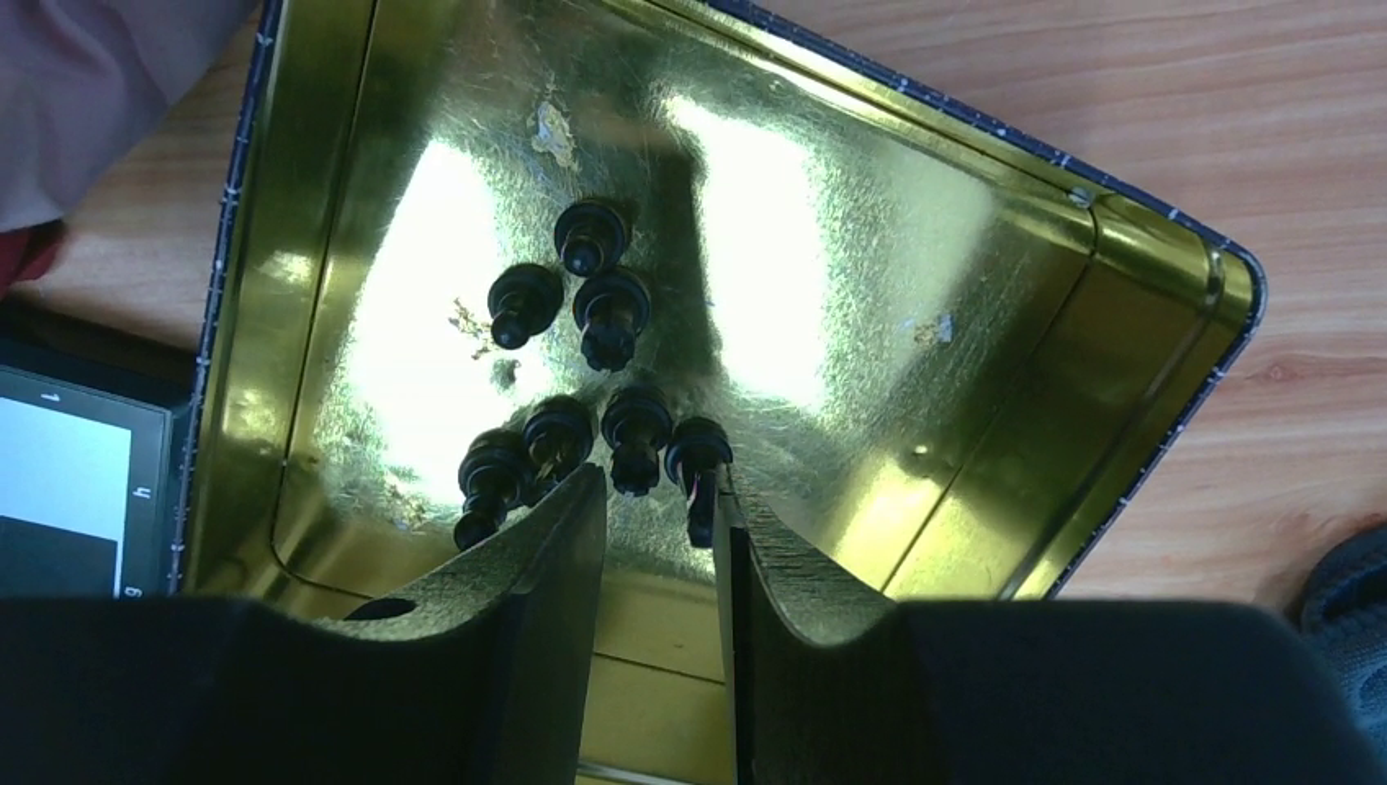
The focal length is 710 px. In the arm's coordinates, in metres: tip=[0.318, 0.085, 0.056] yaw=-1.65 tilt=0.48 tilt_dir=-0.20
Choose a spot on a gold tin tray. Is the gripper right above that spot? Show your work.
Gold tin tray: pixel (951, 331)
Spot straight below the gripper: (657, 439)
Error right in the picture ~ 0.073 m
Error up in the picture ~ 0.022 m
Picture right, in the arm's axes = (cos(yaw), sin(yaw)) = (cos(-1.65), sin(-1.65)) = (-0.079, -0.997)
Picture up, in the arm's axes = (-sin(yaw), cos(yaw)) = (0.997, -0.079)
Move = error right * picture right + error up * picture up = 0.073 * (-0.079, -0.997) + 0.022 * (0.997, -0.079) = (0.016, -0.075) m
Goal = tip + move = (0.318, 0.085) + (0.016, -0.075) = (0.334, 0.010) m
Length of the move = sqrt(0.016**2 + (-0.075)**2) = 0.077 m
Lined up (within 0.02 m)? 0.077 >= 0.02, so no
